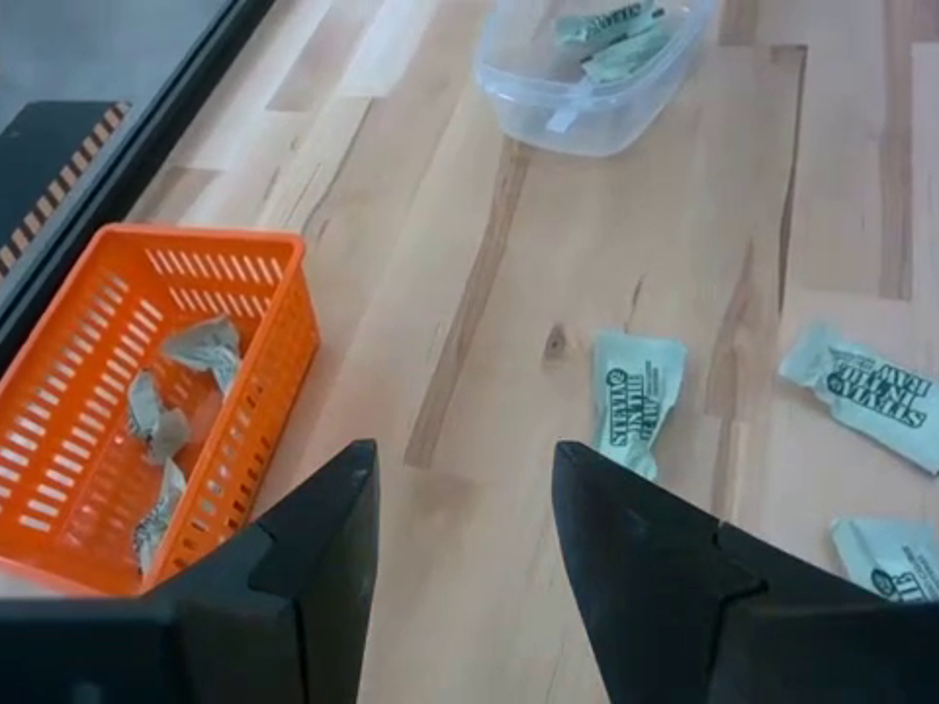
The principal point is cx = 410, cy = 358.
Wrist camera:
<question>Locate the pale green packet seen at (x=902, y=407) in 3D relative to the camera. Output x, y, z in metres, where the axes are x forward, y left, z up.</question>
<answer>(0.218, -0.171, -0.017)</answer>
